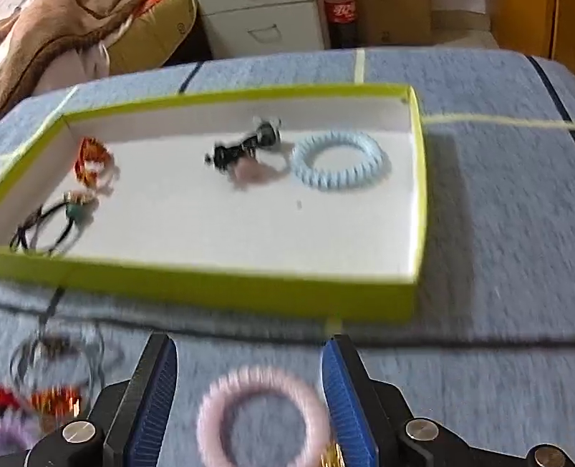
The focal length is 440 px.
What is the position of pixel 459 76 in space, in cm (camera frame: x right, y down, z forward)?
(13.6, -12.1, 31.1)

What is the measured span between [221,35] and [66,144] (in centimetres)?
114.5

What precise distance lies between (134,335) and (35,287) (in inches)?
3.40

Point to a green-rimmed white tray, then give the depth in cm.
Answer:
[192,276], 18.1 cm

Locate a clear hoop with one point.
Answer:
(56,355)

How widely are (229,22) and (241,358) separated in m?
1.326

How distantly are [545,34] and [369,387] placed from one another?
1.051 metres

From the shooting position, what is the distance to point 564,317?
164mm

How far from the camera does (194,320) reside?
0.198 meters

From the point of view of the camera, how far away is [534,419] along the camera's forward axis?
139 millimetres

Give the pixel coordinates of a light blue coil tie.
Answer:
(341,161)

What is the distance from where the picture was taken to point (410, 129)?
0.877ft

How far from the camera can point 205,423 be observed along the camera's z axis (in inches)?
6.18

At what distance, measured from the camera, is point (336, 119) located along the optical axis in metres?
0.278

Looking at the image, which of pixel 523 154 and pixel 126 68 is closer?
pixel 523 154

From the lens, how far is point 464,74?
312mm

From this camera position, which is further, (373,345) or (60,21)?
(60,21)

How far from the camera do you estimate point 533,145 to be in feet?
0.804

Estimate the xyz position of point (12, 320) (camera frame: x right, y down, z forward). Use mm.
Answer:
(-157, 50, 214)

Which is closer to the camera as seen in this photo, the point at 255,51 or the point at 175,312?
the point at 175,312

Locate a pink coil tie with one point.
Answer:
(264, 433)
